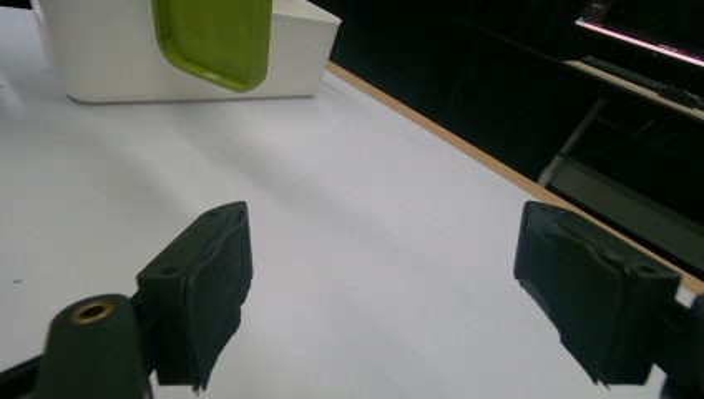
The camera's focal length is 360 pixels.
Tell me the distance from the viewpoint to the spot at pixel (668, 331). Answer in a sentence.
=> The z-distance from the camera to the spot at pixel (668, 331) is 6.3 cm.
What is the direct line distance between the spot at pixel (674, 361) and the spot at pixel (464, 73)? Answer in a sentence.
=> The distance from the spot at pixel (674, 361) to the spot at pixel (464, 73) is 160.5 cm.
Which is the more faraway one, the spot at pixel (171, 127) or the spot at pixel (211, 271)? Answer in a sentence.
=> Between the spot at pixel (211, 271) and the spot at pixel (171, 127), the one that lies farther from the camera is the spot at pixel (171, 127).
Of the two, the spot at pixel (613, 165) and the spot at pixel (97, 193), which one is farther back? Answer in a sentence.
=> Ranking the spot at pixel (613, 165) and the spot at pixel (97, 193) by depth, the farther comes out as the spot at pixel (613, 165).
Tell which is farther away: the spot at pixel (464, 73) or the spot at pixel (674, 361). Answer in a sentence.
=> Looking at the spot at pixel (464, 73) and the spot at pixel (674, 361), the one further back is the spot at pixel (464, 73).
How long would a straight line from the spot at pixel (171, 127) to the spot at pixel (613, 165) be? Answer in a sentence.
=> The real-world distance between the spot at pixel (171, 127) and the spot at pixel (613, 165) is approximately 184.6 cm.
